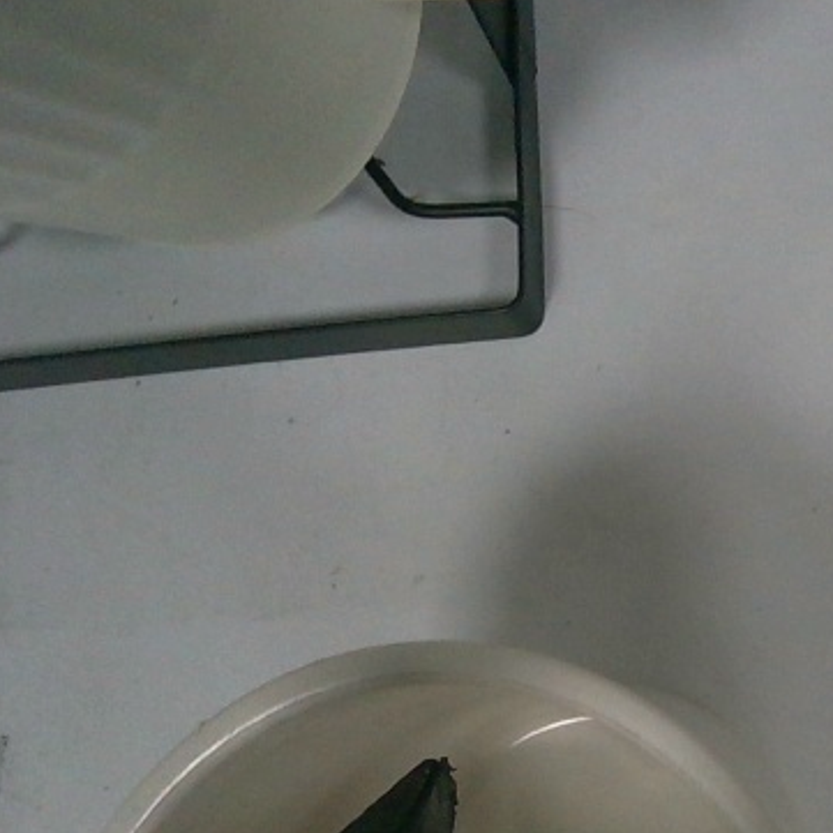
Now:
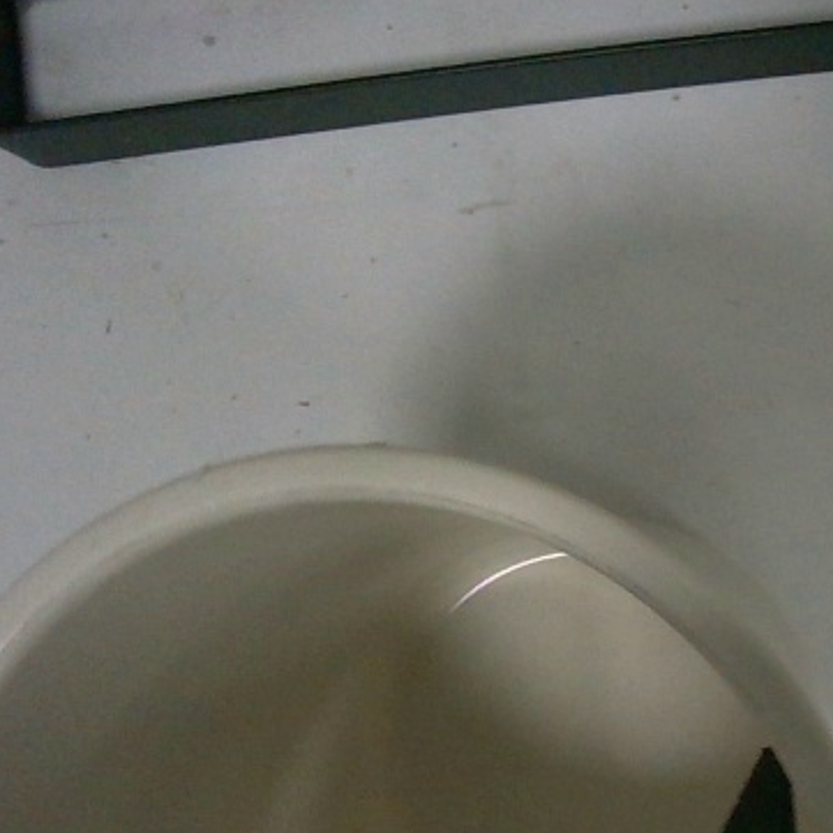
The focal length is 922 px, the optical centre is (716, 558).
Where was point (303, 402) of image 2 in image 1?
out of view
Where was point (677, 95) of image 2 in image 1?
[139, 381]
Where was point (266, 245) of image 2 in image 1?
out of view
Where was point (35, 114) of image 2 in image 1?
out of view
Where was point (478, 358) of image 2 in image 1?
out of view
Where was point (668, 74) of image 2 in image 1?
[127, 367]
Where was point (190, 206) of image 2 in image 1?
out of view
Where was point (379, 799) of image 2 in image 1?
out of view
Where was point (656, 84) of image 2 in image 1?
[122, 373]
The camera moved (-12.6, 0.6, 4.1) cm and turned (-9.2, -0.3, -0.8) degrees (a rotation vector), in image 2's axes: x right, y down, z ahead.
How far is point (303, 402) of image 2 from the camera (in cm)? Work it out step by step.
In image 1: out of view, so can't triangulate
Depth ≈ 17.2 cm
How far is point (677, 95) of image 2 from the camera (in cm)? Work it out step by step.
In image 1: (139, 381)
Lens distortion: small
Without the rotation = (139, 381) rotated by (9.2, 0.3, 0.8) degrees = (123, 214)
Shift in x = 123 - 677 = -554 px
Pixels from centre = 123 - 716 = -593 px
Depth = (focal length × move right - pixels from centre × move ahead) / shift = (922 × (-12.6) - (-593) × 4.1) / (-554) = (-11617.2 - (-2431.3)) / (-554) = -9185.9 / (-554) = 16.6 cm
